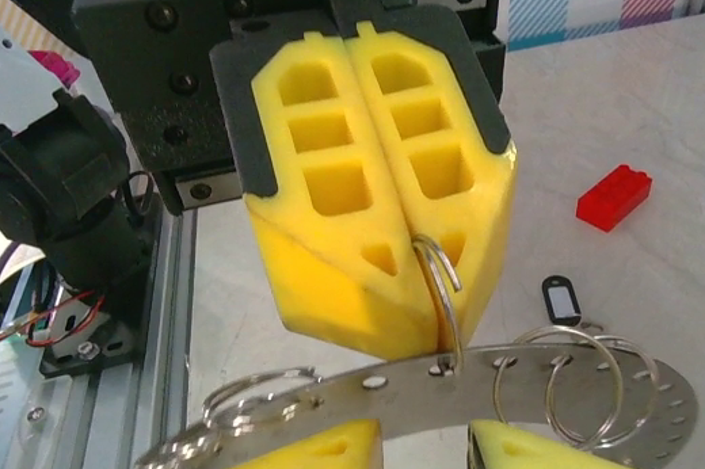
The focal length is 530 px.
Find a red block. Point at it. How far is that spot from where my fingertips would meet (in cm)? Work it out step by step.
Where the fingertips would meet: pixel (425, 448), depth: about 9.3 cm
Red block: pixel (613, 197), depth: about 43.4 cm
Forward = object depth - fingertip depth = 43.4 - 9.3 = 34.1 cm
Right of the fingertips: about 15.9 cm
Down from the fingertips: about -7.6 cm
Total distance = sqrt(forward^2 + right^2 + down^2) = sqrt(34.1^2 + 15.9^2 + (-7.6)^2) = 38.4 cm
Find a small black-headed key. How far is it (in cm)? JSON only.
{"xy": [557, 298], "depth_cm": 38.4}
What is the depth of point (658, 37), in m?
0.69
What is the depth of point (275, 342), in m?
0.38
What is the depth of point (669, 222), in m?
0.43
